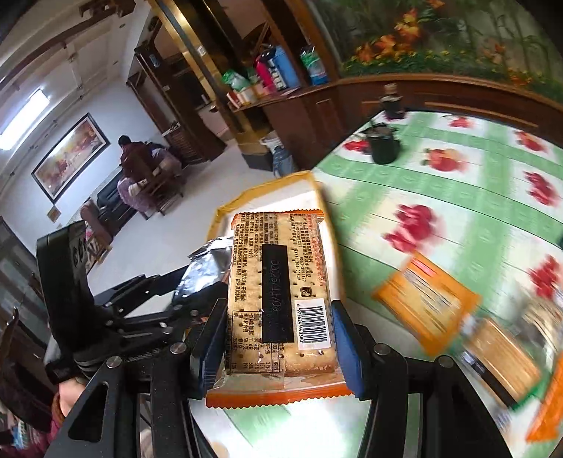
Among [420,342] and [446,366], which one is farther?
[420,342]

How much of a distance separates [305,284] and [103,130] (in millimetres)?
5228

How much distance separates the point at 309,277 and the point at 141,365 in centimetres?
8.9

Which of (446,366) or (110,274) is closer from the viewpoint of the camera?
(446,366)

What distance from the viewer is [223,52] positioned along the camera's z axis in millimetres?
1586

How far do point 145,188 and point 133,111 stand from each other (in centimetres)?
245.2

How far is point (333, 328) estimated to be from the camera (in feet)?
0.314

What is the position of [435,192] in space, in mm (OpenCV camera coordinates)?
(226, -57, 278)

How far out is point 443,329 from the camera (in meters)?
0.148

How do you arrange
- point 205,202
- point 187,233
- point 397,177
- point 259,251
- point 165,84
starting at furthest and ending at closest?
point 165,84 > point 205,202 > point 187,233 > point 397,177 > point 259,251

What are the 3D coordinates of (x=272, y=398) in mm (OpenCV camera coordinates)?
(-4, 77, 83)

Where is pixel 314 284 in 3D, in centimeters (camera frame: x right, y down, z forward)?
(1.7, 2.8, 11.3)

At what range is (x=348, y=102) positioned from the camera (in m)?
1.249

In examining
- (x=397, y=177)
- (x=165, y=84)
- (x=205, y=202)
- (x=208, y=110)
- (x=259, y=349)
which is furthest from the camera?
(x=208, y=110)

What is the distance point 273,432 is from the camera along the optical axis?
6.06 inches

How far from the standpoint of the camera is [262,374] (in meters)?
0.085

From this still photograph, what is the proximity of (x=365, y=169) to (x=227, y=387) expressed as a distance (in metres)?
0.395

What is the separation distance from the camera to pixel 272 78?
1.575 meters

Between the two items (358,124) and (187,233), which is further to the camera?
(187,233)

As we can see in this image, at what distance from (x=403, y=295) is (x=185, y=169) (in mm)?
4535

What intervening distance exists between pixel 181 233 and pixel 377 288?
234.0cm

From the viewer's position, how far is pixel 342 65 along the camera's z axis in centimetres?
112.7

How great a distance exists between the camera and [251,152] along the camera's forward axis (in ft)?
7.637
